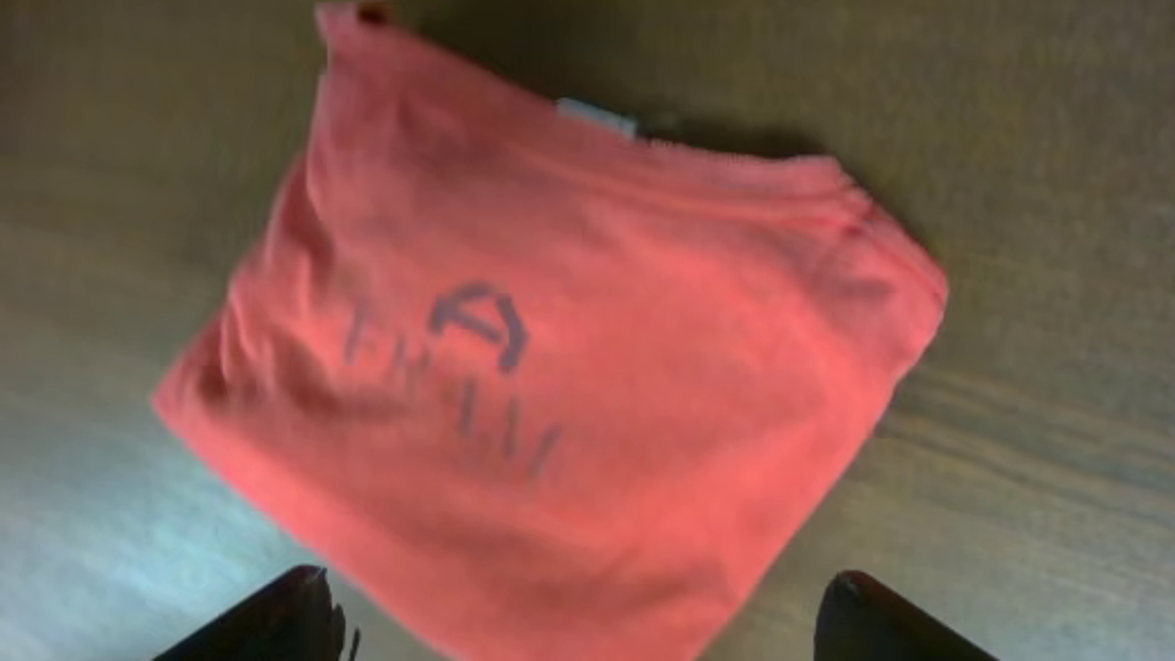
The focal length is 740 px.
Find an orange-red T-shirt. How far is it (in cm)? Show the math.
Location: (532, 380)
Edge pixels: (298, 159), (797, 529)
Apparent size = sqrt((797 - 298)**2 + (529 - 159)**2) = 621 px
Real size ~ 24.4 cm
Distance = focal length * real size / apparent size = 740 * 24.4 / 621 = 29.1 cm
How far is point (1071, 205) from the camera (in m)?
0.235
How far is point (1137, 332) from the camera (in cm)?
22.8
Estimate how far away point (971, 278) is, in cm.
24.5
